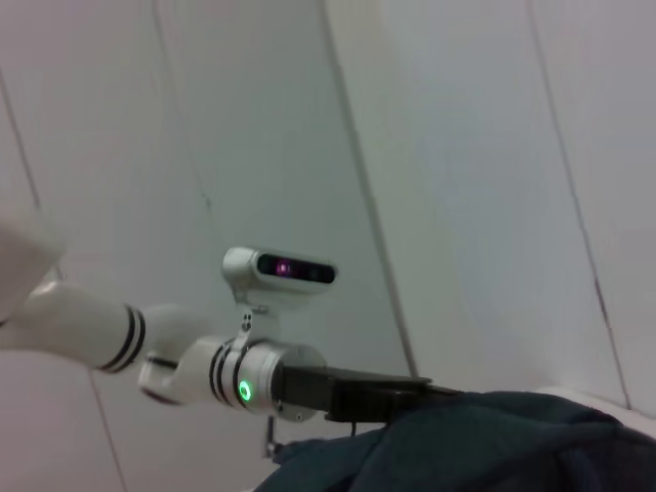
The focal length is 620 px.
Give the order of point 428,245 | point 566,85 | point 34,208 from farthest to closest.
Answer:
point 34,208
point 428,245
point 566,85

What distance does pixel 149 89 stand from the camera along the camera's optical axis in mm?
1439

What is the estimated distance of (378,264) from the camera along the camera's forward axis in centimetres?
154.0

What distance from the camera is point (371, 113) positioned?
1.341 metres

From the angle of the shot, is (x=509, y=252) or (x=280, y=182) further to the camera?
(x=280, y=182)

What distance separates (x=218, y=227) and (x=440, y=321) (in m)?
0.572

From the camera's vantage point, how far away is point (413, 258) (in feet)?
4.350

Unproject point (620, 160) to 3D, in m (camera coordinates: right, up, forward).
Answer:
(0.288, 0.089, 0.631)

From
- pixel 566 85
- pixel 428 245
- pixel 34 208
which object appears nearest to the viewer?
pixel 566 85

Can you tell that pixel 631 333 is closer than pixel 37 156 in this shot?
Yes

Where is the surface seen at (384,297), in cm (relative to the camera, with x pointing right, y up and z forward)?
(12.5, -12.4, 155.0)

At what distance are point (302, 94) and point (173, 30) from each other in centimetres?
32.6

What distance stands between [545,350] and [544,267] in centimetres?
13.8

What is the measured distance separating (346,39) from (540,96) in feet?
2.380

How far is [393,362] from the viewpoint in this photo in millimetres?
1571

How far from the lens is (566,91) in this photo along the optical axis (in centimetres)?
67.8

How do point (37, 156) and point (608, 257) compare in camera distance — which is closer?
point (608, 257)

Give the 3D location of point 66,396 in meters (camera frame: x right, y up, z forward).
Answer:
(-0.634, -0.349, 1.477)

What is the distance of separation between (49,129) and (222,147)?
0.385m

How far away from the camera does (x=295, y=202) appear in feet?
4.930

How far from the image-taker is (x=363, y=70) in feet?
4.323

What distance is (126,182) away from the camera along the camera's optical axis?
1449mm

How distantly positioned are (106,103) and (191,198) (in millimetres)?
284
